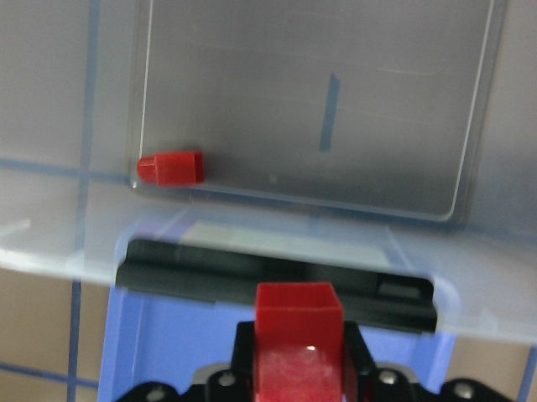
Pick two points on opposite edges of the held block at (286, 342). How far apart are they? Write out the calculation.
Real span ≈ 3.1 cm
Endpoints: (256, 342), (341, 342)
Span in pixels = 341 − 256 = 85 px
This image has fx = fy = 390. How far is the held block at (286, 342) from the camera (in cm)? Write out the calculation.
Depth = focal length × real span / span in pixels = 390 × 3.1 / 85 = 14.2 cm
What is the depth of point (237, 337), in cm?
14.3
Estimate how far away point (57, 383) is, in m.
0.43
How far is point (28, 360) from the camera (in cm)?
43.5
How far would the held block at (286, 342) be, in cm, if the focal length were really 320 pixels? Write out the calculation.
Depth = focal length × real span / span in pixels = 320 × 3.1 / 85 = 11.7 cm
